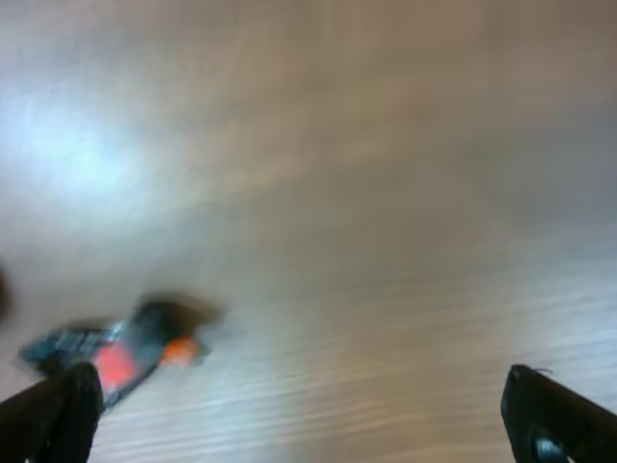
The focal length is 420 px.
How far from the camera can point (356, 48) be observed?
0.816ft

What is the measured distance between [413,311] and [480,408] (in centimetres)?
8.9

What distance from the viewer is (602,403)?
289mm

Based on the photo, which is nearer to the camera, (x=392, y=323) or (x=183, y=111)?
(x=183, y=111)

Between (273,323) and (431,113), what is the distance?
0.176 m

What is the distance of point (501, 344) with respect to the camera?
0.286 metres

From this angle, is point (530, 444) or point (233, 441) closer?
point (530, 444)

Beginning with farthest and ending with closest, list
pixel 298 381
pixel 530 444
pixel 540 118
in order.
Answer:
pixel 298 381
pixel 540 118
pixel 530 444

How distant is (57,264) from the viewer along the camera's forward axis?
1.003ft

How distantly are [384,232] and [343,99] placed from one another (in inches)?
3.47

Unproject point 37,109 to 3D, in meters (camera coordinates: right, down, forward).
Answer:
(-0.184, -0.083, 0.278)

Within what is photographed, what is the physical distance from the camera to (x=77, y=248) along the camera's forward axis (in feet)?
0.986

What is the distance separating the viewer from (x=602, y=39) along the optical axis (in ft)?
0.771

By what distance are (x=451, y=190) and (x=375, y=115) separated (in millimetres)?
67

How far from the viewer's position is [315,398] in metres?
0.311

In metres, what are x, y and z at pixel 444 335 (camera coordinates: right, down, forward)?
(0.093, 0.071, 0.288)

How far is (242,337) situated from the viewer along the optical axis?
1.001ft

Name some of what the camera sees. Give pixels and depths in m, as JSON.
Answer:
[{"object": "packet", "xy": [115, 350], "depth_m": 0.281}]
